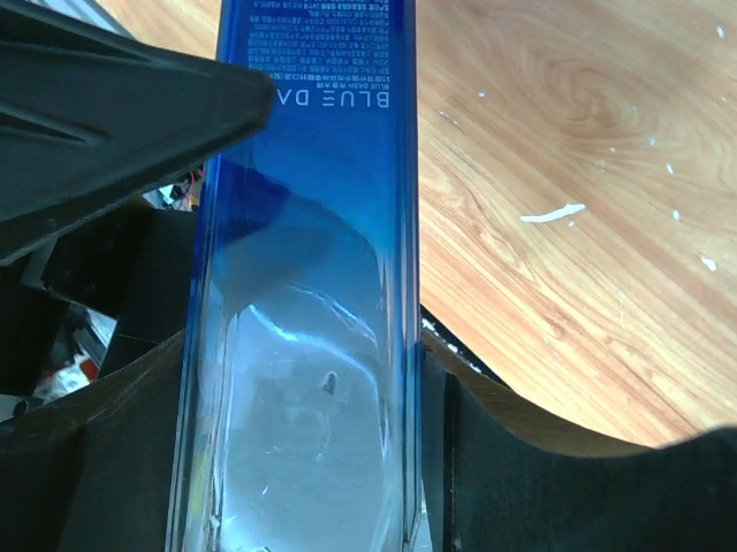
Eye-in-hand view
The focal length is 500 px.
Input: Looking at this photo, what's the depth of pixel (237, 132)? Reply in plain English.
Output: The camera is 9.8 centimetres from pixel (237, 132).
Input: Which of pixel (108, 291) and pixel (276, 232) is at the greater distance from the camera? Reply in plain English.
Output: The farther one is pixel (108, 291).
Input: Need the farther of pixel (104, 406) and pixel (388, 55) from the camera. Reply in plain English.
Output: Pixel (388, 55) lies farther out.
Input: Distance between pixel (108, 291) and pixel (237, 132) please
Reply in plain English.
Output: Around 11.7 centimetres.
